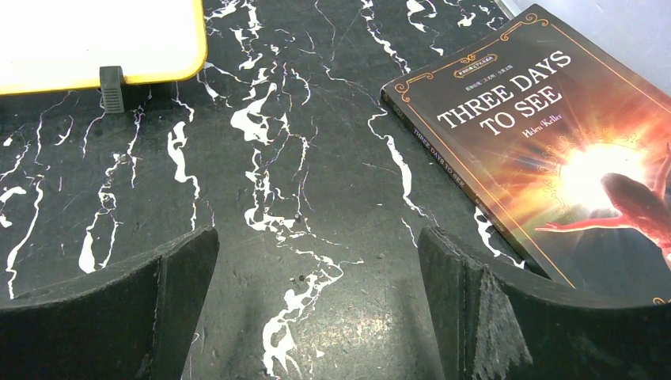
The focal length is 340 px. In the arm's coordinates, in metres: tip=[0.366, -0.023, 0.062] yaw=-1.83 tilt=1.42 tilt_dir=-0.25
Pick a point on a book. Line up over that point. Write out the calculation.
Book: pixel (539, 122)
Spot straight below the gripper: (323, 270)
Gap right in the picture ≈ 0.143 m
Gap up in the picture ≈ 0.093 m
Picture right, in the arm's axes = (cos(yaw), sin(yaw)) = (cos(-1.83), sin(-1.83)) = (-0.256, -0.967)
Picture up, in the arm's axes = (-sin(yaw), cos(yaw)) = (0.967, -0.256)
Move = gap right · picture right + gap up · picture up = 0.143 · (-0.256, -0.967) + 0.093 · (0.967, -0.256) = (0.053, -0.162) m
Target = tip + move = (0.366, -0.023) + (0.053, -0.162) = (0.419, -0.185) m
Length of the move = √(0.053² + (-0.162)²) = 0.170 m
Lined up before moving (within 0.02 m)? 0.170 ≥ 0.02, so no
